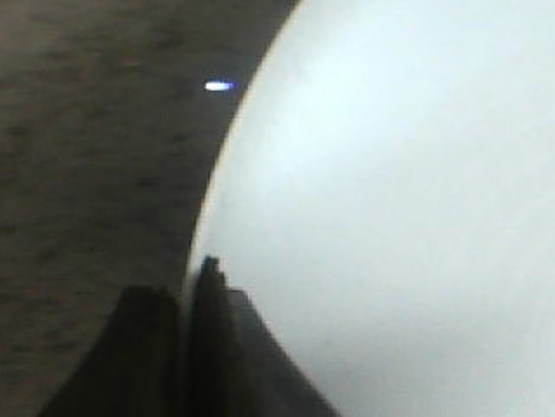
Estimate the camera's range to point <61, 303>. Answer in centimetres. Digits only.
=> 17.7
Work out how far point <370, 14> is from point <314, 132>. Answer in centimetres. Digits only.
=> 2.5
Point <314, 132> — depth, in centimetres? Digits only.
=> 15.6
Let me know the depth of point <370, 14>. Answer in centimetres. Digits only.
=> 16.0
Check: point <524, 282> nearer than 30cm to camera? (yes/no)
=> yes
